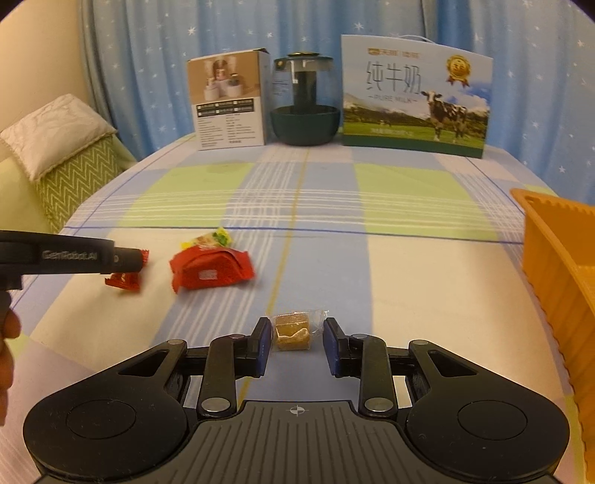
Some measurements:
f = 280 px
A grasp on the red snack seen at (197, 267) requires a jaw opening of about 0.029 meters.
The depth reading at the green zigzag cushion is 0.758 meters.
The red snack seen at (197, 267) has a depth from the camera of 0.198 meters.
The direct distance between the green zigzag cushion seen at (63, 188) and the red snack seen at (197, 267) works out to 1.021 meters.
